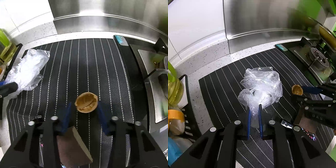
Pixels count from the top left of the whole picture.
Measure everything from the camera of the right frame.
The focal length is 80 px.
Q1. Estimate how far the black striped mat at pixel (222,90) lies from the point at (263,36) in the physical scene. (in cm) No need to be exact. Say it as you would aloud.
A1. Twenty-four centimetres.

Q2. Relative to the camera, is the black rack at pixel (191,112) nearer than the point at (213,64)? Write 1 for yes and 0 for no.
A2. 1

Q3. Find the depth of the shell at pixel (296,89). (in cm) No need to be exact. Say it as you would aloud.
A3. Nineteen centimetres.

